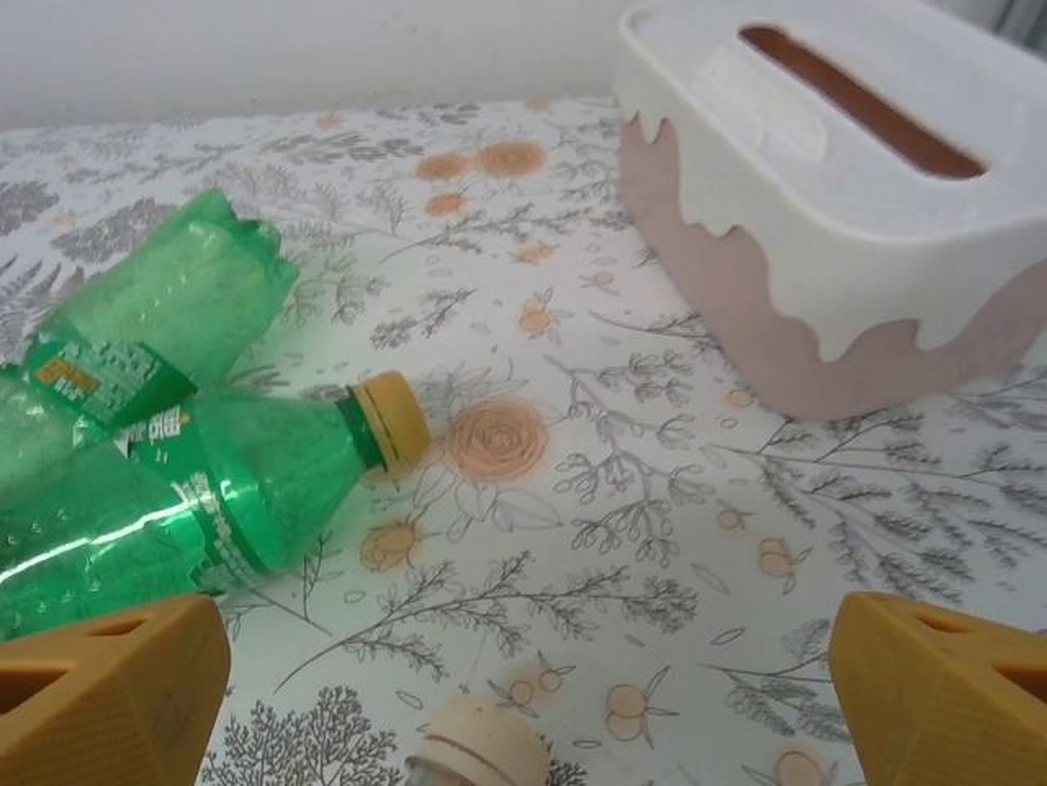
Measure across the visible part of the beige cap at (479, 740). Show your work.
True span ≈ 3.0 cm
Edges: (421, 740), (542, 740)
Span in pixels = 542 - 421 = 121 px
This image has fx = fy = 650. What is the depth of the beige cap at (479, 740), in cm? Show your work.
Distance = focal length × true span / span in pixels = 650 × 3.0 / 121 = 16.1 cm
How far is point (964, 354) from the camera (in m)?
0.222
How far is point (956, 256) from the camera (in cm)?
17.8
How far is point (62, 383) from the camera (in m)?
0.211
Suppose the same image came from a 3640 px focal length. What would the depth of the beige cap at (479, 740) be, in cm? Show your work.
Distance = focal length × true span / span in pixels = 3640 × 3.0 / 121 = 90.2 cm
